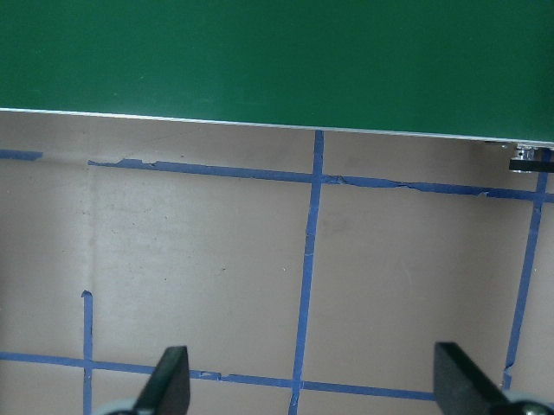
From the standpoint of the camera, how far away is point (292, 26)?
1.145 feet

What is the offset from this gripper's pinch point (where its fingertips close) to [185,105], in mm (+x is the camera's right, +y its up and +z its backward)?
(-95, 149, -199)

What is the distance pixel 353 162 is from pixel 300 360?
238mm

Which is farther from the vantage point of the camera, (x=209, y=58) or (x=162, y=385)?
(x=209, y=58)

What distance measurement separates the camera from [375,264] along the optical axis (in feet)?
1.49

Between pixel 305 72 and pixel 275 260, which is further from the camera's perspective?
pixel 275 260

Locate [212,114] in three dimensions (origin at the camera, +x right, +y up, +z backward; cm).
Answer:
(-5.9, 8.3, -35.9)

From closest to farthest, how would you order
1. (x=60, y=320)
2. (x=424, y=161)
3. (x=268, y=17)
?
1. (x=268, y=17)
2. (x=424, y=161)
3. (x=60, y=320)

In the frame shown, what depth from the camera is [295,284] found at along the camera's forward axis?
0.46 meters

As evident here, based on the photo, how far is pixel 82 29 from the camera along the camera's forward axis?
0.35 metres

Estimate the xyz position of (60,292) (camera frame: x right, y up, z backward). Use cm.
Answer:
(-25.7, -10.0, -47.2)

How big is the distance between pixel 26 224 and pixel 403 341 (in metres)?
0.45

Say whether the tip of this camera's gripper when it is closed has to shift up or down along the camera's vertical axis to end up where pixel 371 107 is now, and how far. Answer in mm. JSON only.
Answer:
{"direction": "up", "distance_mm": 145}

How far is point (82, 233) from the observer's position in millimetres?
460

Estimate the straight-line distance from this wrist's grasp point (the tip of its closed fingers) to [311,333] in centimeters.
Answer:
32.2

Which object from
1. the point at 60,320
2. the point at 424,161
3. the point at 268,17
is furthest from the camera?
the point at 60,320

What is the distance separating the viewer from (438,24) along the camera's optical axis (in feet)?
1.13

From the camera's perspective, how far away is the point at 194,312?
470 mm

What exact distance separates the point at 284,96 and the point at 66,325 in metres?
0.37

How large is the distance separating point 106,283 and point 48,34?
0.27m

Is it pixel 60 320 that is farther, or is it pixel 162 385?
pixel 60 320

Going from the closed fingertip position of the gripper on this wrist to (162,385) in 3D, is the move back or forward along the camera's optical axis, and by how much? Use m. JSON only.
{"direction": "back", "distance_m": 0.043}

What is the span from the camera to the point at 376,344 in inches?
18.41

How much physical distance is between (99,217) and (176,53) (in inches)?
8.31

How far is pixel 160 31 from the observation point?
35.3 cm

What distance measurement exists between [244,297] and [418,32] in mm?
324

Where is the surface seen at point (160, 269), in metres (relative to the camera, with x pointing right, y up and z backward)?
(-0.136, -0.071, -0.463)
